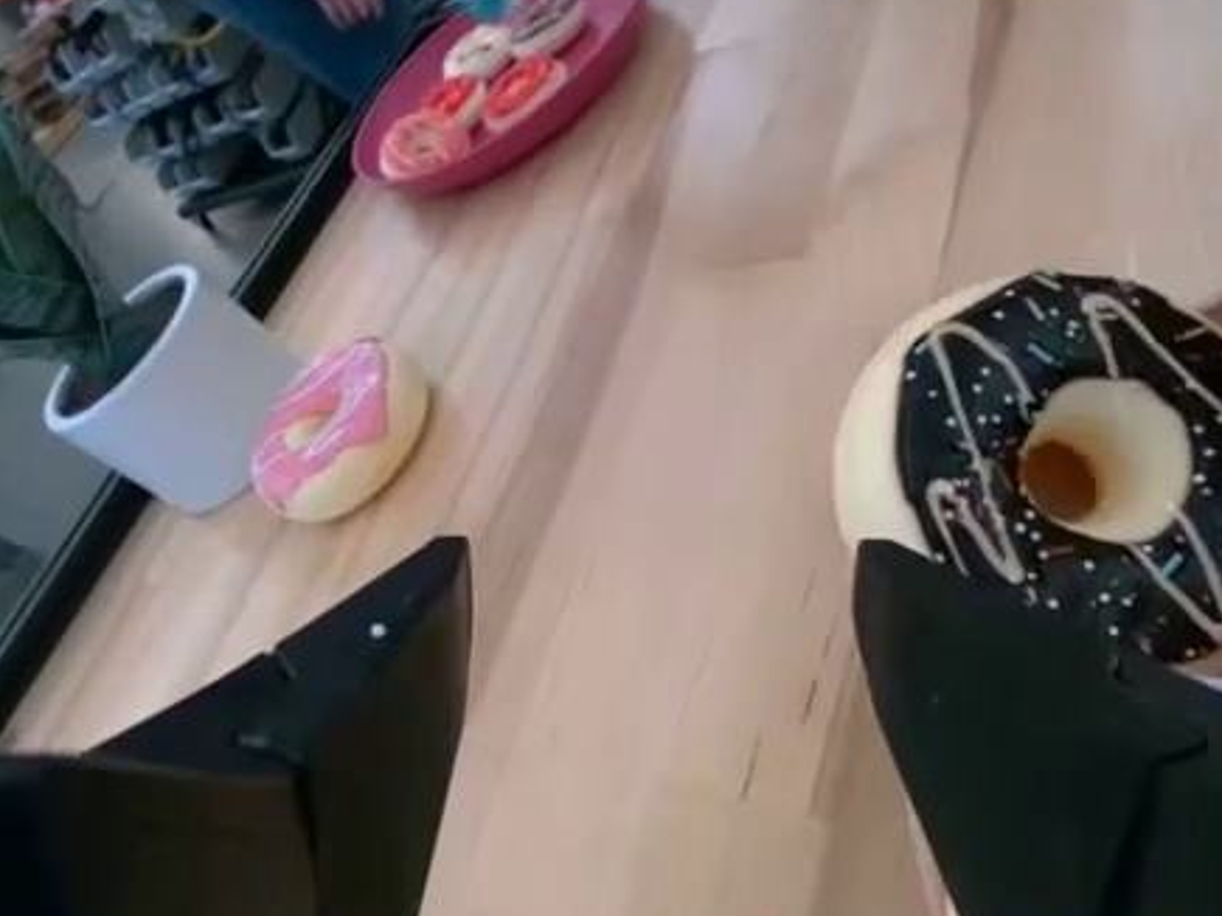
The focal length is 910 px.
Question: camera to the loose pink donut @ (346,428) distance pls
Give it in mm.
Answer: 349

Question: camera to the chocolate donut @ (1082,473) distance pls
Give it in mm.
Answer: 170

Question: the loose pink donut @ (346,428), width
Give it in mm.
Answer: 77

